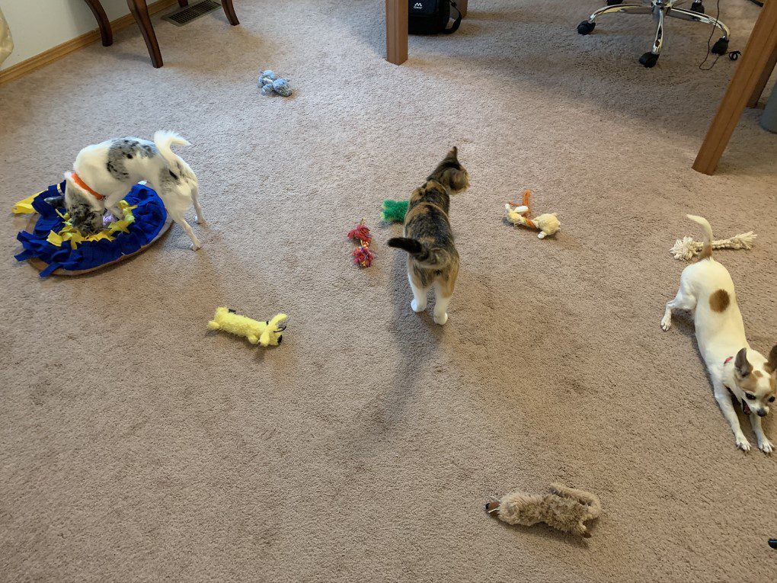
The white and black dog at (x=125, y=171) is how far from the camera?
Answer: approx. 5.8 ft
Find the distance between the yellow plush dog toy at (x=249, y=326) and the camera.
Answer: approx. 5.5 ft
In three-dimensional space, how far apart are the shaggy plush toy at (x=549, y=508) and the white and black dog at (x=125, y=171)?
Answer: approx. 4.4 ft
Depth estimate for the calico cat, please.
Answer: approx. 5.1 ft
how far is the calico cat at (x=433, y=236) from the yellow plush dog toy at (x=249, y=326) in real life
Answer: approx. 1.7 ft
Is the spot at pixel (x=11, y=479) nearer the camera than the spot at pixel (x=619, y=187) is?
Answer: yes
